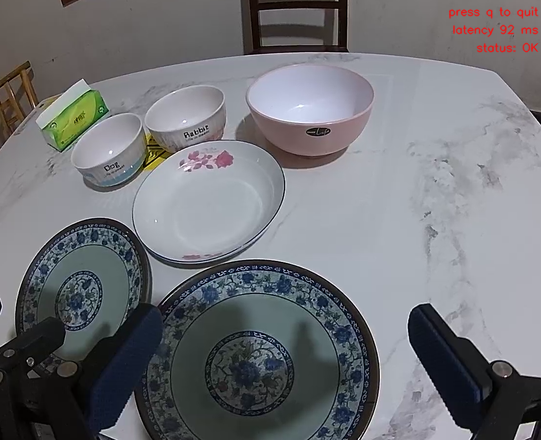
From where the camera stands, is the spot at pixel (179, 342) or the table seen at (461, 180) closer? the spot at pixel (179, 342)
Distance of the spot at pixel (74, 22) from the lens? 92.5 centimetres
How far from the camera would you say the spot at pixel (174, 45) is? 107.7 centimetres
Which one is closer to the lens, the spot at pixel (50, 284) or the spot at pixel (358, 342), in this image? the spot at pixel (358, 342)
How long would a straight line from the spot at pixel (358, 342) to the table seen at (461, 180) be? 25.1 centimetres
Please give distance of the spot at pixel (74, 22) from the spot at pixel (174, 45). 52.8 centimetres
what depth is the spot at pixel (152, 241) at 29.0 centimetres
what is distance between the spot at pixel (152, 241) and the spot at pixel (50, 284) 15.8 centimetres
